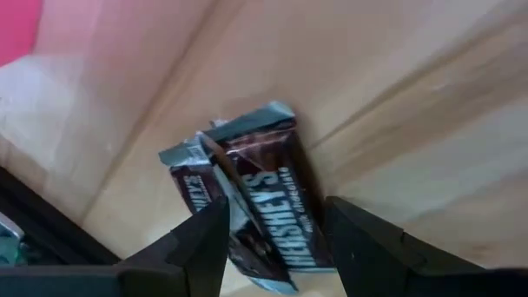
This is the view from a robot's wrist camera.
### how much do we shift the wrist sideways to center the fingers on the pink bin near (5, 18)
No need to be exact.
0.10m to the left

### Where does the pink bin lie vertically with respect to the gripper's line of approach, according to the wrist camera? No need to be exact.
0.07m up

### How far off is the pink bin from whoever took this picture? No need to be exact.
0.10m

